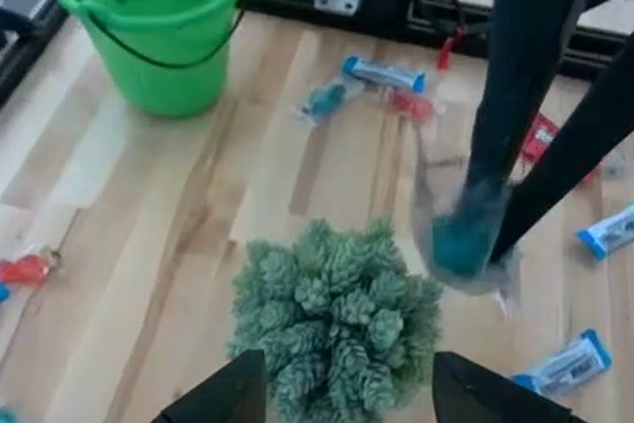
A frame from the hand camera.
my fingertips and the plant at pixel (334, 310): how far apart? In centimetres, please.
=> 18.8 cm
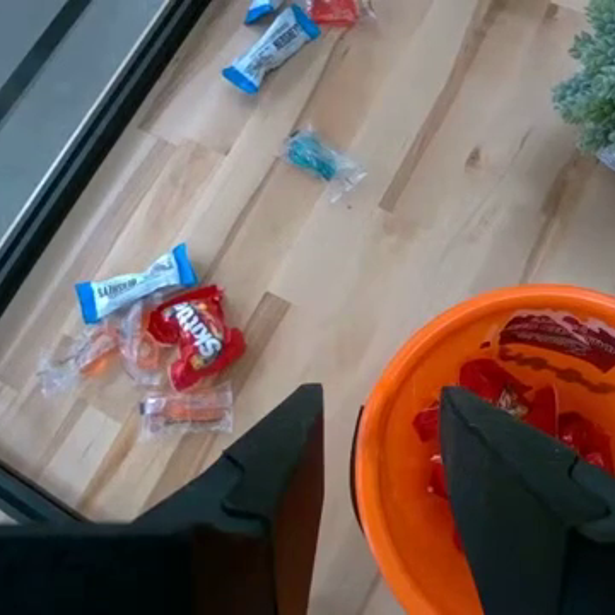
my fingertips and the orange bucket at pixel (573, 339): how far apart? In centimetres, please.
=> 20.0 cm
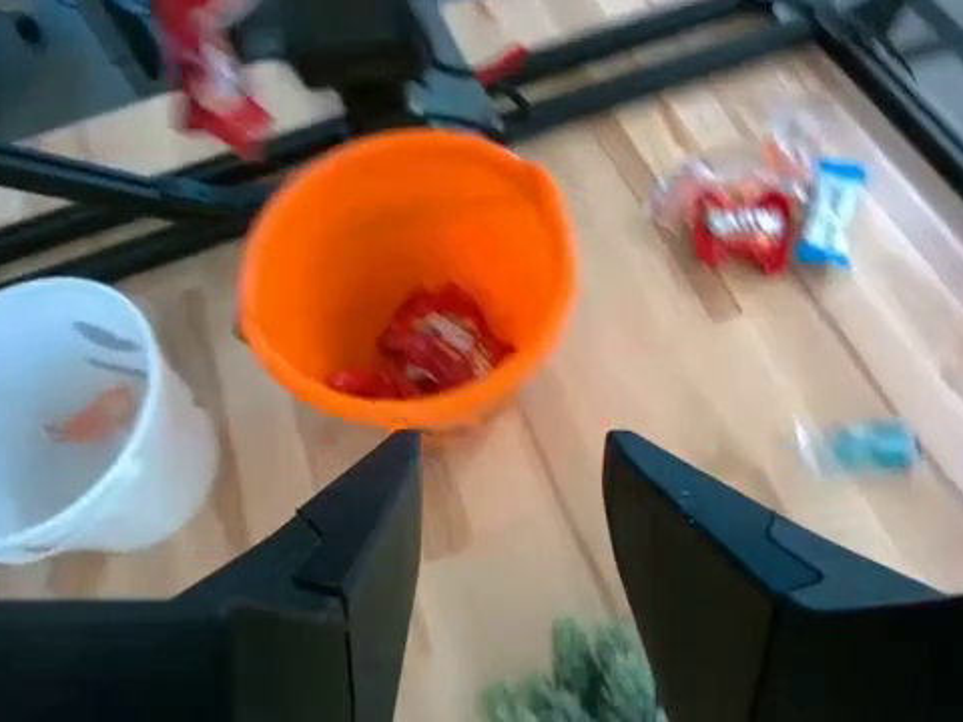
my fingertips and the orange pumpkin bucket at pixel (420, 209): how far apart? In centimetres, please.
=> 30.3 cm
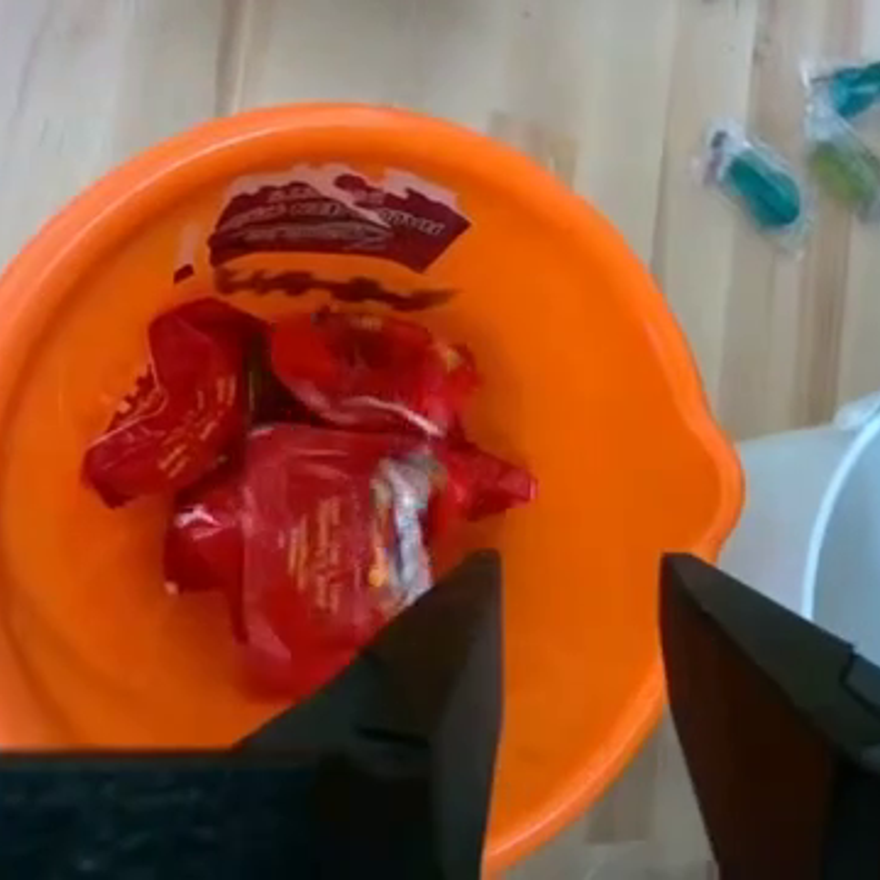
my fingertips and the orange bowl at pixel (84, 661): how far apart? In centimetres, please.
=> 12.1 cm
